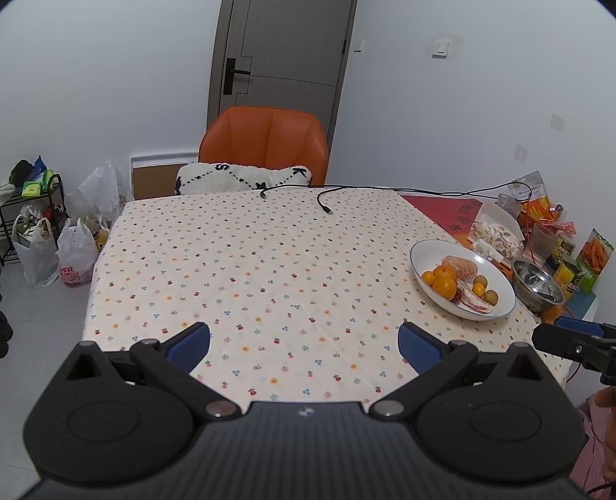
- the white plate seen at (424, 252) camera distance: 47.5 centimeters.
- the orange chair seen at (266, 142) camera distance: 102.2 centimeters.
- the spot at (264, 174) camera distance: 95.9 centimeters.
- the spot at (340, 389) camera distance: 27.0 centimeters.
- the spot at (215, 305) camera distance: 34.1 centimeters.
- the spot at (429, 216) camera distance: 70.3 centimeters.
